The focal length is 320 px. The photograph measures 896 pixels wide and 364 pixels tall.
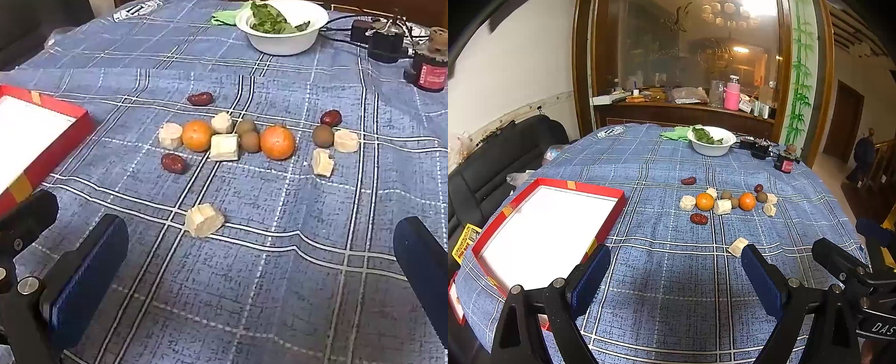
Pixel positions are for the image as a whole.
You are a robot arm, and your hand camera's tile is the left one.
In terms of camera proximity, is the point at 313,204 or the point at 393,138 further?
the point at 393,138

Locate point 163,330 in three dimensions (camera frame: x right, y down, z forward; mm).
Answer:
(-45, 106, 209)

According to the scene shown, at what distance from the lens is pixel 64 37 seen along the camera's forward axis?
0.619 meters

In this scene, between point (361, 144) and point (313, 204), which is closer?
point (313, 204)

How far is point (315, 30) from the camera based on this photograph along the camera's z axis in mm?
411

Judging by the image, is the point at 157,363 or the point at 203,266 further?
the point at 203,266

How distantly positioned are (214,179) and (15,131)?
31.3cm

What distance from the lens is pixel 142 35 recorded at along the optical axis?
1.900 ft

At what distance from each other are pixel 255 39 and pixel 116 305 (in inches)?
16.21

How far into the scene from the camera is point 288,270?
0.231m

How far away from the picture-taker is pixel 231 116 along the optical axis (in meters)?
0.369

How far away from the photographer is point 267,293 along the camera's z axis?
221mm

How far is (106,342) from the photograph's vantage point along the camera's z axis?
20.3 cm

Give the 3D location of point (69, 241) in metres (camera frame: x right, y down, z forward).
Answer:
(-0.142, 0.058, 0.267)

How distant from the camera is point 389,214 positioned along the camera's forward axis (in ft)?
0.812

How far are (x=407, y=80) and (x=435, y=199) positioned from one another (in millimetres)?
225

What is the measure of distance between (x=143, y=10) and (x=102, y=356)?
0.733m
